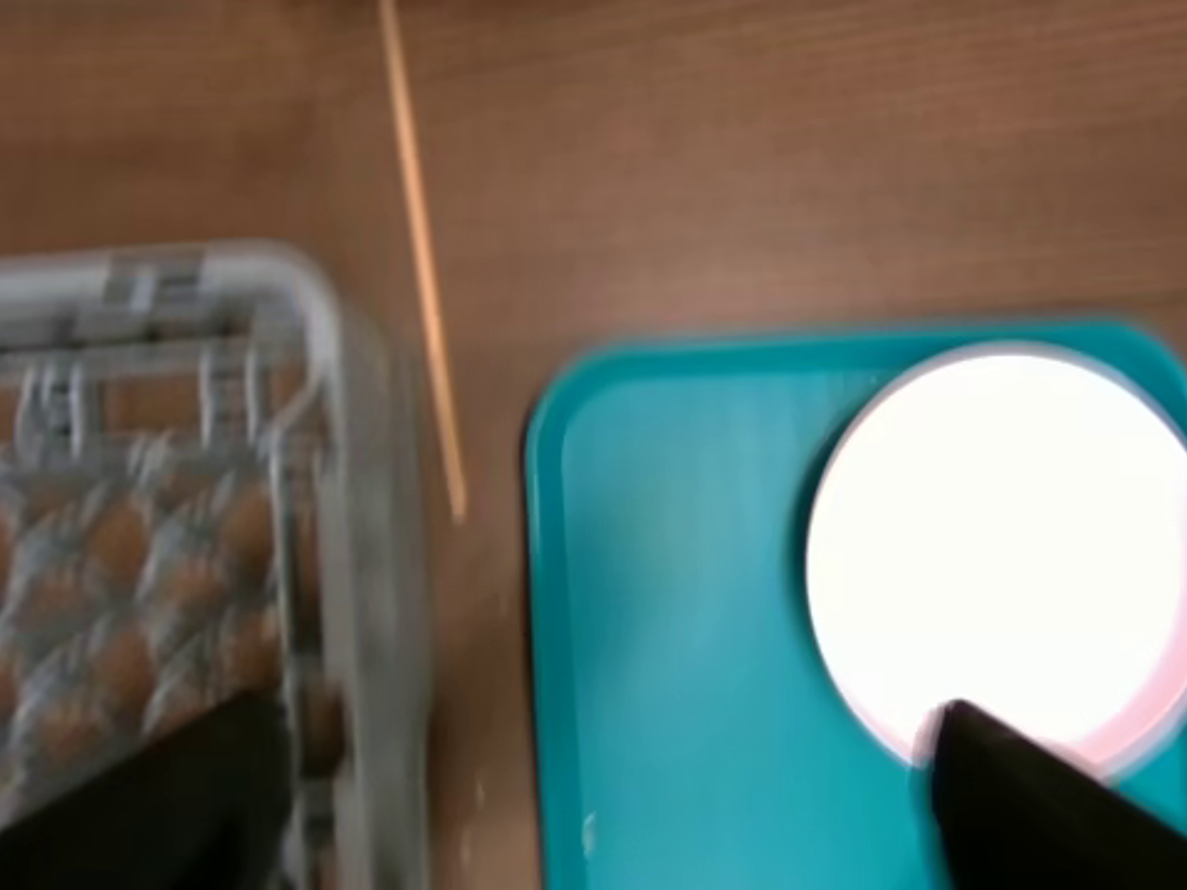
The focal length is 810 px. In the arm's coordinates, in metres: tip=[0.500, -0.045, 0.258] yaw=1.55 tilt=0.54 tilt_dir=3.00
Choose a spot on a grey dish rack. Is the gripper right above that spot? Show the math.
Grey dish rack: pixel (87, 545)
Where the gripper would land: (565, 570)
Gap right in the picture ≈ -0.199 m
Gap up in the picture ≈ 0.009 m
Picture right, in the arm's axes = (cos(yaw), sin(yaw)) = (cos(1.55), sin(1.55)) = (0.021, 1.000)
Picture up, in the arm's axes = (-sin(yaw), cos(yaw)) = (-1.000, 0.021)
Move = gap right * picture right + gap up * picture up = -0.199 * (0.021, 1.000) + 0.009 * (-1.000, 0.021) = (-0.013, -0.199) m
Goal = tip + move = (0.500, -0.045) + (-0.013, -0.199) = (0.487, -0.244) m
Distance to move = sqrt((-0.013)^2 + (-0.199)^2) = 0.199 m
Lined up (within 0.02 m)? 0.199 >= 0.02, so no
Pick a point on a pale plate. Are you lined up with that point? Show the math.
Pale plate: pixel (1022, 557)
Where the gripper would land: (565, 570)
Gap right in the picture ≈ 0.201 m
Gap up in the picture ≈ 0.007 m
Picture right, in the arm's axes = (cos(yaw), sin(yaw)) = (cos(1.55), sin(1.55)) = (0.021, 1.000)
Picture up, in the arm's axes = (-sin(yaw), cos(yaw)) = (-1.000, 0.021)
Move = gap right * picture right + gap up * picture up = 0.201 * (0.021, 1.000) + 0.007 * (-1.000, 0.021) = (-0.003, 0.201) m
Goal = tip + move = (0.500, -0.045) + (-0.003, 0.201) = (0.497, 0.156) m
Distance to move = sqrt((-0.003)^2 + 0.201^2) = 0.201 m
Lined up (within 0.02 m)? 0.201 >= 0.02, so no
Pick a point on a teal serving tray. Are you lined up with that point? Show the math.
Teal serving tray: pixel (678, 646)
Where the gripper would land: (565, 570)
Gap right in the picture ≈ 0.050 m
Gap up in the picture ≈ -0.033 m
Picture right, in the arm's axes = (cos(yaw), sin(yaw)) = (cos(1.55), sin(1.55)) = (0.021, 1.000)
Picture up, in the arm's axes = (-sin(yaw), cos(yaw)) = (-1.000, 0.021)
Move = gap right * picture right + gap up * picture up = 0.050 * (0.021, 1.000) + (-0.033) * (-1.000, 0.021) = (0.034, 0.049) m
Goal = tip + move = (0.500, -0.045) + (0.034, 0.049) = (0.534, 0.004) m
Distance to move = sqrt(0.034^2 + 0.049^2) = 0.060 m
Lined up (within 0.02 m)? 0.060 >= 0.02, so no
